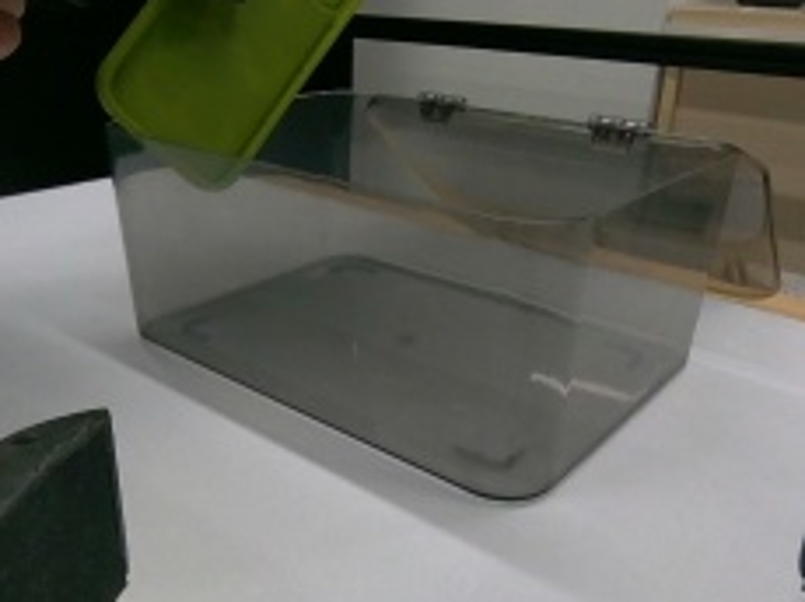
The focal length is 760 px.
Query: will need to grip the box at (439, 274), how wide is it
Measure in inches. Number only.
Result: 10.0
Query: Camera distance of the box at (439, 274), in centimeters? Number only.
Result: 23.7
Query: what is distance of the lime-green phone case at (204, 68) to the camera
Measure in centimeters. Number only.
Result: 34.8
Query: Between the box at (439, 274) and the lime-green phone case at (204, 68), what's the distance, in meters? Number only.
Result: 0.189
